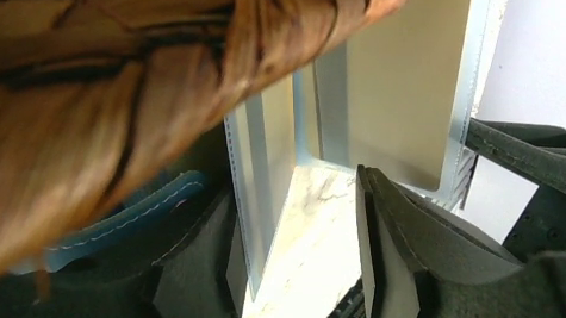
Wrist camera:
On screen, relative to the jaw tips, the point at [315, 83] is higher.
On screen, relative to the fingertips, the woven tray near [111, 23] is higher.
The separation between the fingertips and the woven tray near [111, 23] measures 0.114 meters.
